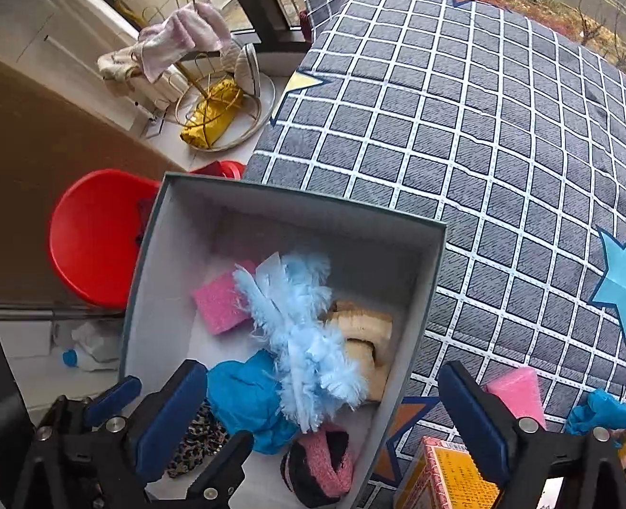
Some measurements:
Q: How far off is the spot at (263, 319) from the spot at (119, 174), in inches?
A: Straight line: 22.4 in.
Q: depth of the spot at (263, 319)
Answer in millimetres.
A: Roughly 202 mm.
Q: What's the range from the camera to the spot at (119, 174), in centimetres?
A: Roughly 53.8 cm from the viewpoint.
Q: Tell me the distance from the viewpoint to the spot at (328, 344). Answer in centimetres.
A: Estimated at 19.0 cm.
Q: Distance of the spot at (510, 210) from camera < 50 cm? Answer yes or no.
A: Yes.
